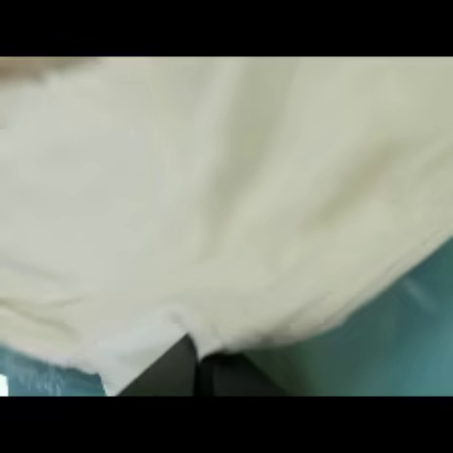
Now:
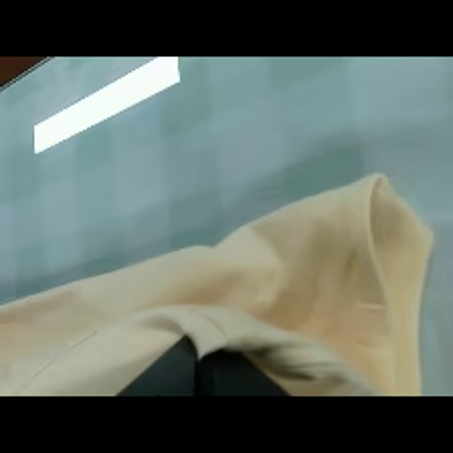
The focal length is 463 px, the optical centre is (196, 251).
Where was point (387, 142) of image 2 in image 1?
out of view
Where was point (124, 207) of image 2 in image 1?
out of view
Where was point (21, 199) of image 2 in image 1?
out of view
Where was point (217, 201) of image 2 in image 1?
out of view
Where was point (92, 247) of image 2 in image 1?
out of view
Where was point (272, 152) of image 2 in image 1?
out of view
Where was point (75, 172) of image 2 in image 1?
out of view
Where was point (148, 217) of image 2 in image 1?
out of view
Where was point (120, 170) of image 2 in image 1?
out of view
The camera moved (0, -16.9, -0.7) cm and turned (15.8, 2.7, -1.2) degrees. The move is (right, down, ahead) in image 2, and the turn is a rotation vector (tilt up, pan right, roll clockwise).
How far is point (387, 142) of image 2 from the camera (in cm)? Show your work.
Match in image 1: out of view, so can't triangulate
Estimated depth ≈ 21.0 cm
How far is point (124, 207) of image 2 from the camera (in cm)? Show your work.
Match in image 1: out of view, so can't triangulate
Estimated depth ≈ 31.1 cm
